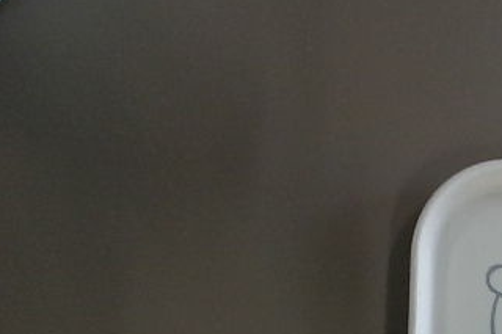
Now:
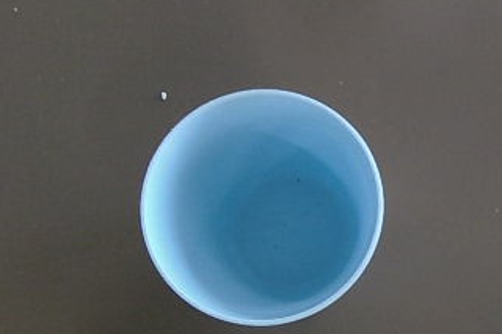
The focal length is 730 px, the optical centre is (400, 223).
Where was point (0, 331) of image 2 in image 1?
out of view
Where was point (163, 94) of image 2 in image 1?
out of view
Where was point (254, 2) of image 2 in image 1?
out of view
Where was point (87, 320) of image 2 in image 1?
out of view
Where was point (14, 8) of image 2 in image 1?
out of view
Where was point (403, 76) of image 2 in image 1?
out of view
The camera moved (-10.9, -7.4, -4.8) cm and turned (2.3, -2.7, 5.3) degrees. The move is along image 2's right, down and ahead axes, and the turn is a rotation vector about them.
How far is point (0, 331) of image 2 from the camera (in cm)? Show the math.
In image 1: out of view, so can't triangulate
Depth by eye ≈ 30.2 cm
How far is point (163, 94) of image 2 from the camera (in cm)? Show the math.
In image 1: out of view, so can't triangulate
Depth by eye ≈ 32.0 cm
